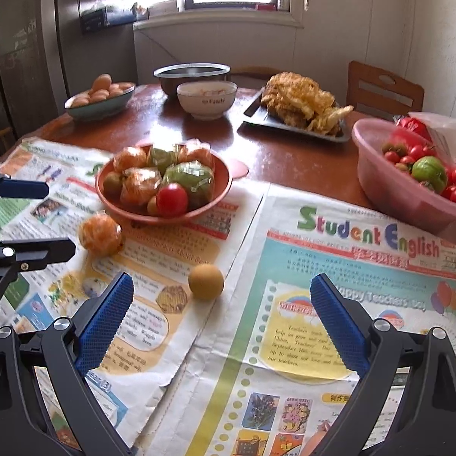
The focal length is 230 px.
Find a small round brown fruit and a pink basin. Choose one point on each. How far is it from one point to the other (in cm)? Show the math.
Small round brown fruit: at (205, 282), depth ≈ 15.7 cm
Pink basin: at (375, 174), depth ≈ 22.0 cm
Offset in the image plane ≈ 20.8 cm
Depth offset = 22.0 - 15.7 = 6.3 cm
Total distance = sqrt(offset in the image plane^2 + depth offset^2) = sqrt(20.8^2 + 6.3^2) = 21.7 cm
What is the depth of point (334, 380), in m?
0.117
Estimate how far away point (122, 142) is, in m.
0.356
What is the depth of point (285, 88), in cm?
37.3
